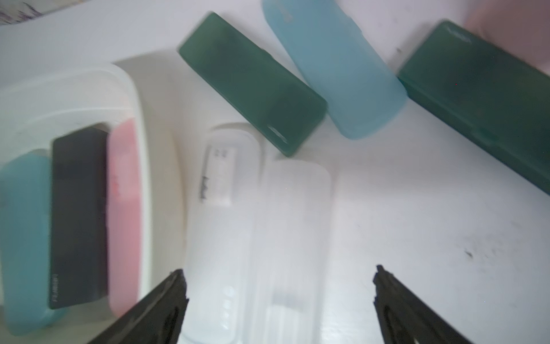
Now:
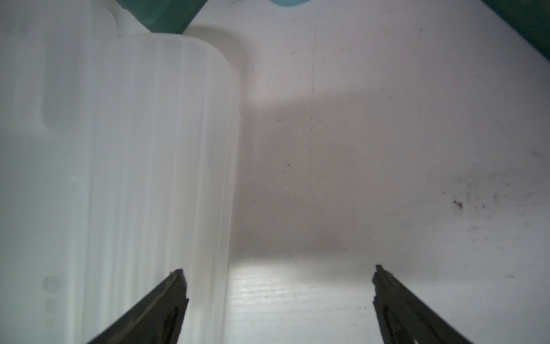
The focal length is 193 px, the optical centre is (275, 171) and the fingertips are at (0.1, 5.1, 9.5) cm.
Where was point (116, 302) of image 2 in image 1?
[262, 310]
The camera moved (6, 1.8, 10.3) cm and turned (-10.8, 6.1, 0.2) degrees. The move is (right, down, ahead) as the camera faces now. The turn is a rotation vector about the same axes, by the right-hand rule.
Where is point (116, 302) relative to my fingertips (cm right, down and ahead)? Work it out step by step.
Match in image 1: (262, 310)
Lens distortion: small
With the camera's turn undone = (262, 310) rotated by (10.8, -6.1, -0.2) degrees = (244, 262)
Disparity in x = 244 − 116 = 128 px
Pixels from centre = 244 − 275 = -31 px
Depth = (focal length × move right − pixels from centre × move ahead) / disparity = (193 × 6 − (-31) × 10.3) / 128 = (1158 − (-319.3)) / 128 = 1477.3 / 128 = 11.5 cm
Right of the camera ≈ -9.5 cm
Down from the camera ≈ 7.3 cm
Offset = (right, down, depth) − fingertips = (-9.5, 7.3, 11.5) − (0.1, 5.1, 9.5) = (-9.6, 2.2, 2.0) cm
Between the fingers? no
